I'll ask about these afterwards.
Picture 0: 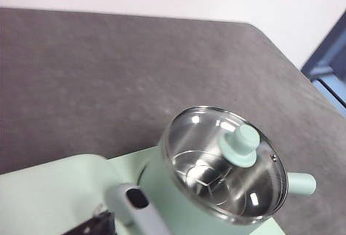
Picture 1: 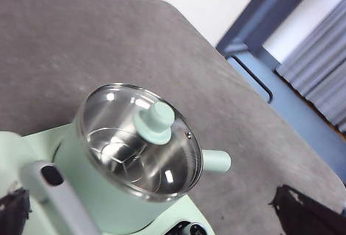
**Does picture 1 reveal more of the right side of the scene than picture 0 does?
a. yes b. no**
a. yes

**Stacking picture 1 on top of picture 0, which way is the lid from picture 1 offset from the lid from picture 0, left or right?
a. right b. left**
b. left

